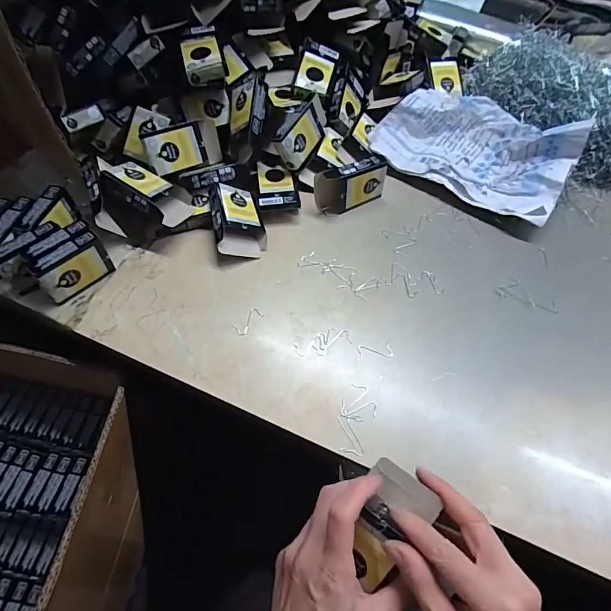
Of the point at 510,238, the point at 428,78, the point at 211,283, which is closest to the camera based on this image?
the point at 211,283

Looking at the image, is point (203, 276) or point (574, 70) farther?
point (574, 70)

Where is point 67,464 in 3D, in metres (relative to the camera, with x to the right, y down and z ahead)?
(-0.304, 0.203, 0.505)

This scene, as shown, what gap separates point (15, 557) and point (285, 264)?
1.650 feet

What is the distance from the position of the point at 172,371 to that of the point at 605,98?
659 millimetres

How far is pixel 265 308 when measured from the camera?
0.443 metres

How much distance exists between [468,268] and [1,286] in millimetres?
550

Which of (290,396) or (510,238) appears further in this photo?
(510,238)

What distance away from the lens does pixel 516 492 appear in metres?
0.346

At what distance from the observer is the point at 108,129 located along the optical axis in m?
0.496

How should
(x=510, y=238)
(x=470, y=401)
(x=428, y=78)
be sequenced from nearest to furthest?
(x=470, y=401) < (x=510, y=238) < (x=428, y=78)

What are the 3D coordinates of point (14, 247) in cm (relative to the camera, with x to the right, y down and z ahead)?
(-30.1, -6.0, 41.0)

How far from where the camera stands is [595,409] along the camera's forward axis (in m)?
0.389

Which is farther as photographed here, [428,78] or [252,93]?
[428,78]

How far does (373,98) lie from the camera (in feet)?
2.054

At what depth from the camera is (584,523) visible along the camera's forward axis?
0.336 m

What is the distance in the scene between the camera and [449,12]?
0.760 m

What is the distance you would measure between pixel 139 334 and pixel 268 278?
0.154 m

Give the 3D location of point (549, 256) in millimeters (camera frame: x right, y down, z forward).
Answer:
(305, -61, 496)

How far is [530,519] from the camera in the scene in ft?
1.097

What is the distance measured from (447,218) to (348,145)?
0.560 feet

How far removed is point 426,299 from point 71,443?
488 millimetres

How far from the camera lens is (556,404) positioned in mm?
390
